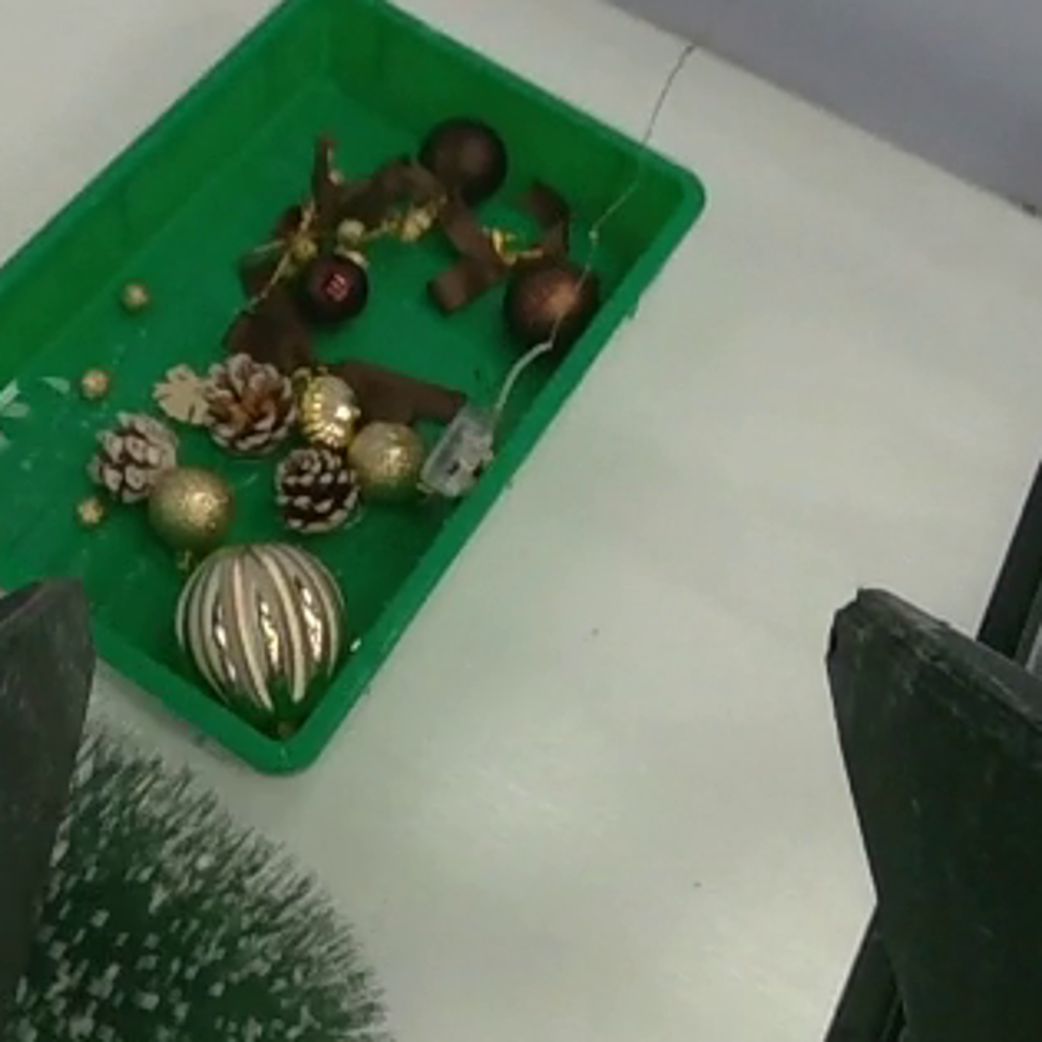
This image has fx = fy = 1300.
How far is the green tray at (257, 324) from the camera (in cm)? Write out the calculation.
Physical span ≈ 24.3 cm
Endpoints: (76, 197), (499, 493)
Span in pixels = √((499 − 76)² + (493 − 197)²) = 516 px
Depth = focal length × physical span ÷ span in pixels = 1300 × 24.3 ÷ 516 = 61.2 cm
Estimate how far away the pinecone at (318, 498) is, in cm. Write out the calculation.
Physical span ≈ 3.9 cm
Endpoints: (308, 447), (325, 531)
Span in pixels = √((325 − 308)² + (531 − 447)²) = 86 px
Depth = focal length × physical span ÷ span in pixels = 1300 × 3.9 ÷ 86 = 59.0 cm
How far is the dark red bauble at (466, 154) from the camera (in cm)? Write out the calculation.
Physical span ≈ 4.7 cm
Endpoints: (433, 127), (502, 184)
Span in pixels = √((502 − 433)² + (184 − 127)²) = 89 px
Depth = focal length × physical span ÷ span in pixels = 1300 × 4.7 ÷ 89 = 68.7 cm
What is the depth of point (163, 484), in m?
0.58
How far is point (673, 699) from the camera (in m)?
0.59
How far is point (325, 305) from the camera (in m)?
0.64
